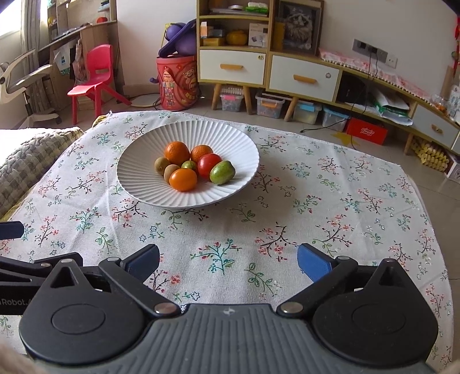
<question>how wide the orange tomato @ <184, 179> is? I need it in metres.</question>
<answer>Something like 0.037 metres.</answer>
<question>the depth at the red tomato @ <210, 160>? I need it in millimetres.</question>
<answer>Somewhere near 286 millimetres.</answer>
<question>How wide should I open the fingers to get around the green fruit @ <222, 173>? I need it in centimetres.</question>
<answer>Approximately 3.4 centimetres.</answer>
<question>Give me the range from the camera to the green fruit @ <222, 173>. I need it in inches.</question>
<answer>About 10.4 inches.</answer>
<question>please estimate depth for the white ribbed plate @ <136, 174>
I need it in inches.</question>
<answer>Roughly 11.3 inches from the viewpoint.</answer>
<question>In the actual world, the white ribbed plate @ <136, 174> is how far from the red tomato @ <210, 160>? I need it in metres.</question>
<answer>Just about 0.108 metres.</answer>
